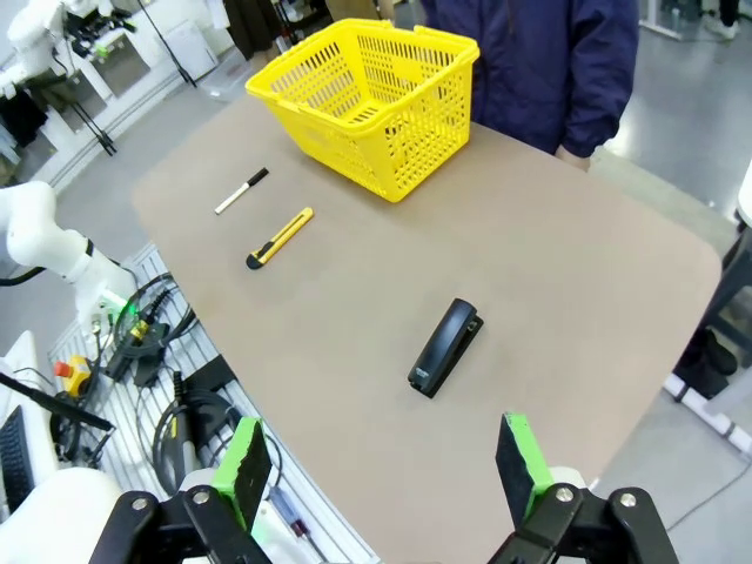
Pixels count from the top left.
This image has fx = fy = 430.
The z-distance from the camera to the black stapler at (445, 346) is 48.1cm.
